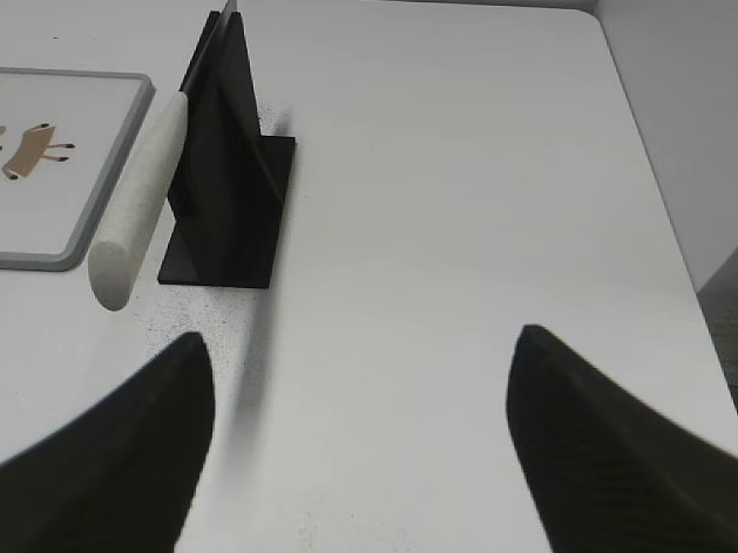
Tell me which of the spot at pixel (121, 104) and the spot at pixel (725, 29) sits nearer to the lens. Reply in plain English. In this photo, of the spot at pixel (121, 104) and the spot at pixel (725, 29), the one closer to the camera is the spot at pixel (725, 29).
What's the depth to the spot at pixel (210, 224)? Reply in plain English. In this image, the depth of the spot at pixel (210, 224) is roughly 14 inches.
How far off is the spot at pixel (718, 364) from whoever took this picture? Reply in plain English. In this image, the depth of the spot at pixel (718, 364) is roughly 15 inches.
Which object, the spot at pixel (232, 328) or the spot at pixel (175, 502), has more distance to the camera? Reply in plain English. Of the spot at pixel (232, 328) and the spot at pixel (175, 502), the one farther from the camera is the spot at pixel (232, 328).
Length of the straight line joining the spot at pixel (232, 328) and the spot at pixel (210, 224)? Reply in plain English. The spot at pixel (232, 328) and the spot at pixel (210, 224) are 3 inches apart.
Can you tell how far the spot at pixel (501, 381) is from the camera? Reply in plain English. The camera depth at the spot at pixel (501, 381) is 15 inches.
If I drew a straight line from the spot at pixel (501, 381) to the spot at pixel (718, 364), how long would it be? Reply in plain English. The spot at pixel (718, 364) lies at a distance from the spot at pixel (501, 381) of about 6 inches.
